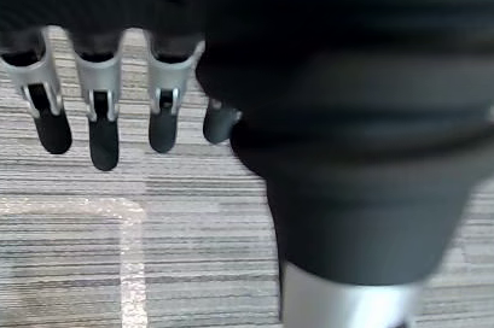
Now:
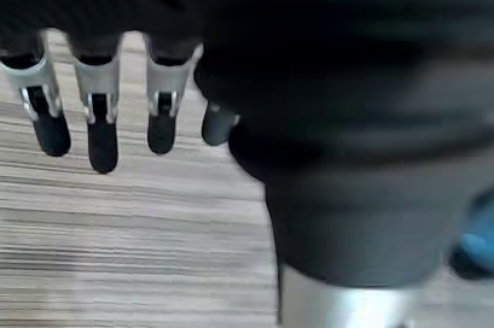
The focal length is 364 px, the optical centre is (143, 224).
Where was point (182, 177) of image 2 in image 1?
hidden
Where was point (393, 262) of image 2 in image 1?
on the gripper
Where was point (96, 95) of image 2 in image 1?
on the gripper
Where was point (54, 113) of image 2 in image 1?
on the gripper
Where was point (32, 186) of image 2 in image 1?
hidden
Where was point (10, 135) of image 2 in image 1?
[140, 76]
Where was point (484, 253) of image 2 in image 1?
out of view
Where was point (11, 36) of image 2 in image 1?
on the gripper
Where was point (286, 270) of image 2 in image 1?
on the gripper
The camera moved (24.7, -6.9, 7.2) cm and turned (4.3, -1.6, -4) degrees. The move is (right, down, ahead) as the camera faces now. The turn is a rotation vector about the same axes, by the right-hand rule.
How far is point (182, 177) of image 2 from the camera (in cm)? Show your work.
Match in image 1: hidden, so can't triangulate
Depth ≈ 63.8 cm
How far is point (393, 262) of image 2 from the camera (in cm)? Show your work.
Match in image 1: it moves with the camera, so can't triangulate
Depth ≈ 6.1 cm
